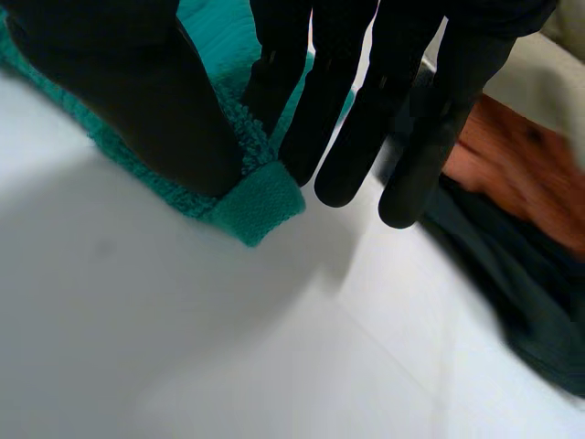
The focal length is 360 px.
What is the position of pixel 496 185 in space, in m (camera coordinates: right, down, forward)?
(0.122, -0.018, 0.210)

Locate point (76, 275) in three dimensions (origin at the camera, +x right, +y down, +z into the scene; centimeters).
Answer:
(-5.9, 1.6, 9.9)

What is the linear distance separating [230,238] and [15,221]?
66 mm

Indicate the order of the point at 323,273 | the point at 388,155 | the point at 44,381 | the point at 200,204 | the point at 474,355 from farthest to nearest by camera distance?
1. the point at 388,155
2. the point at 474,355
3. the point at 323,273
4. the point at 200,204
5. the point at 44,381

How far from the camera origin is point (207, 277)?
0.401 ft

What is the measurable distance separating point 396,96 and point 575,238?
0.14 m

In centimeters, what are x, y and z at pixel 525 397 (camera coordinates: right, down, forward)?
(12.9, 9.9, 19.5)

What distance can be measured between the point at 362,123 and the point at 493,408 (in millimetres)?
154

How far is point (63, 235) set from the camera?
0.10 m

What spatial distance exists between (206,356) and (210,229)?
0.04 meters

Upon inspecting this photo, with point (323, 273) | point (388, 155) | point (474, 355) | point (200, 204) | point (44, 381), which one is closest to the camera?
point (44, 381)

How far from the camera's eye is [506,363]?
202 millimetres

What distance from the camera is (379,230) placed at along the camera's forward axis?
0.20 meters

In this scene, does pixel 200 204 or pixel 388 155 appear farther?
pixel 388 155

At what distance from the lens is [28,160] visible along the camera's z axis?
108mm

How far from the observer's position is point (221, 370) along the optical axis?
4.27 inches

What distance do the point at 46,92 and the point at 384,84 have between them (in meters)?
0.12

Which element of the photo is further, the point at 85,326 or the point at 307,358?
the point at 307,358

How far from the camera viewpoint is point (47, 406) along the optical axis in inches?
3.18

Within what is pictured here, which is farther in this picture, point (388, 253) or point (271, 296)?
point (388, 253)

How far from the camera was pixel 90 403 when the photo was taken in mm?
86

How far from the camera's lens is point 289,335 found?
0.13 m

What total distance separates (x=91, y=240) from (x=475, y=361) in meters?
0.19
